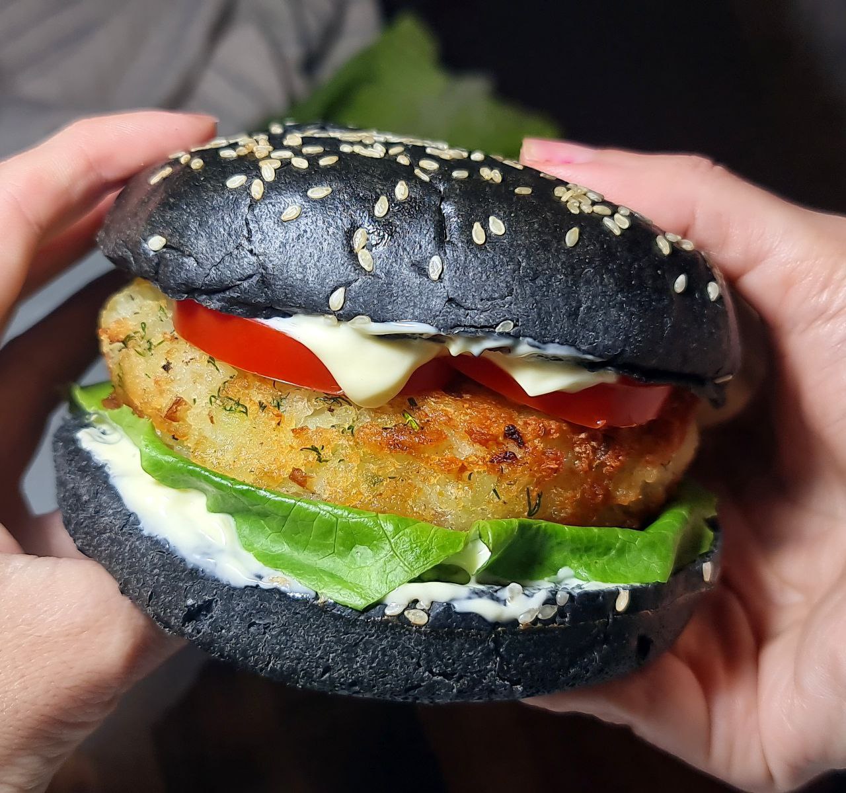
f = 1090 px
Does the burger surpass 6 centimeters in width? Answer yes or no.
yes
The top bun at (423, 247), length end to end? Reply in plain English.
The overall length of the top bun at (423, 247) works out to 10.0 centimeters.
Please report the distance between the lens and the top bun at (423, 247). Reply in plain English.
Seen from the camera, the top bun at (423, 247) lies at a depth of 16.9 centimeters.
